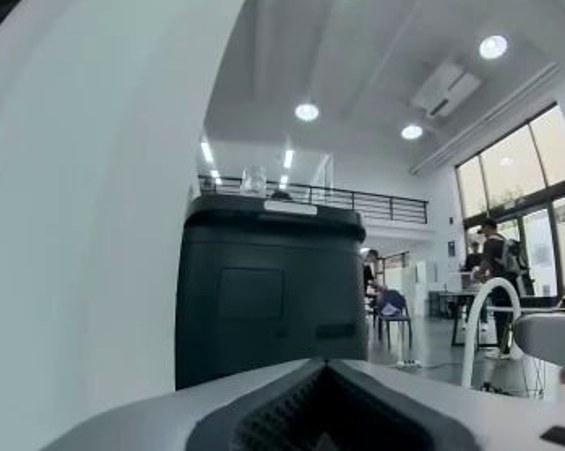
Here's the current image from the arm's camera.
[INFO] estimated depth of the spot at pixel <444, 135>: 208 in
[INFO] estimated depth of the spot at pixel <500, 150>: 172 in
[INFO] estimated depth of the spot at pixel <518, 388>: 43 in
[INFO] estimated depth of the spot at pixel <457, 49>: 133 in
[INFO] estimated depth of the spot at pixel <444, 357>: 86 in
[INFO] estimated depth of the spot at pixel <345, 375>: 3 in
